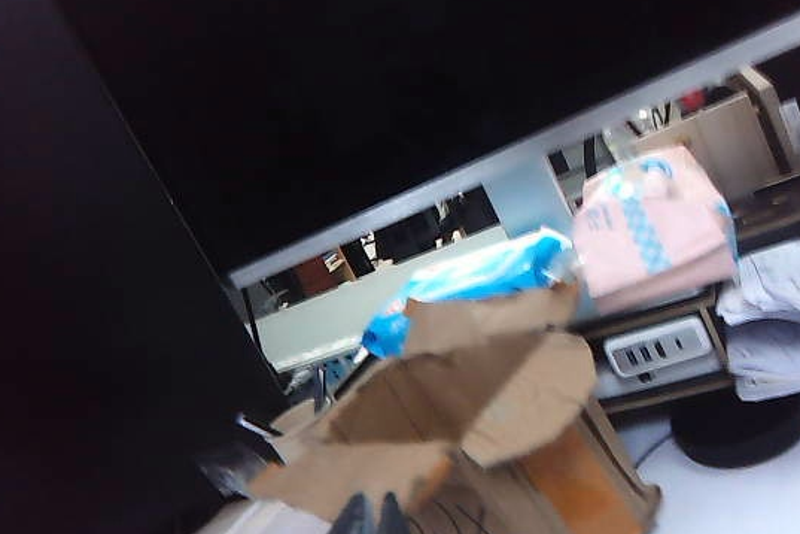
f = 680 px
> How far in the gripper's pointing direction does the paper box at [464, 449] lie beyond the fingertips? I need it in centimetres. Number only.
20.1
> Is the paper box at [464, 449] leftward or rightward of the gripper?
right
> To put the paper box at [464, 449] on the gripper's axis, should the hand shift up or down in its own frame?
down
